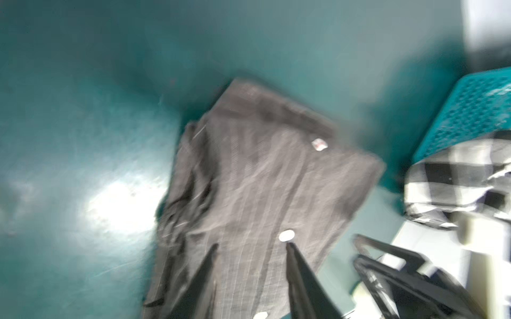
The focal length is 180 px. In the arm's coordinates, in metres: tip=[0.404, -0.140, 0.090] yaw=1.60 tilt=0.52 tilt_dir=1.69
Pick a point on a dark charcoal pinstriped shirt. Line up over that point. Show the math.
Dark charcoal pinstriped shirt: at (277, 186)
Going straight down, the gripper lands at: (219, 205)
Offset right in the picture ~ 0.054 m
Offset up in the picture ~ -0.003 m
Picture right, in the arm's axes = (cos(yaw), sin(yaw)) = (cos(1.60), sin(1.60)) = (-0.029, 1.000)
Picture up, in the arm's axes = (-sin(yaw), cos(yaw)) = (-1.000, -0.029)
Move = offset right * picture right + offset up * picture up = 0.054 * (-0.029, 1.000) + (-0.003) * (-1.000, -0.029) = (0.001, 0.054) m
New position = tip + move = (0.404, -0.140) + (0.001, 0.054) = (0.405, -0.086) m
Length of the move = sqrt(0.001**2 + 0.054**2) = 0.054 m
Lined up to begin with (within 0.02 m)? 0.054 >= 0.02, so no
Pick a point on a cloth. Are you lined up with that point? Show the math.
Cloth: at (460, 180)
Going straight down, the gripper lands at: (219, 205)
Offset right in the picture ~ 0.389 m
Offset up in the picture ~ -0.069 m (measured in the arm's xy plane; from this camera angle, the point appears above the landing spot)
Picture right, in the arm's axes = (cos(yaw), sin(yaw)) = (cos(1.60), sin(1.60)) = (-0.029, 1.000)
Picture up, in the arm's axes = (-sin(yaw), cos(yaw)) = (-1.000, -0.029)
Move = offset right * picture right + offset up * picture up = 0.389 * (-0.029, 1.000) + (-0.069) * (-1.000, -0.029) = (0.058, 0.391) m
New position = tip + move = (0.404, -0.140) + (0.058, 0.391) = (0.462, 0.251) m
Length of the move = sqrt(0.058**2 + 0.391**2) = 0.395 m
Lined up (within 0.02 m)? 0.395 >= 0.02, so no
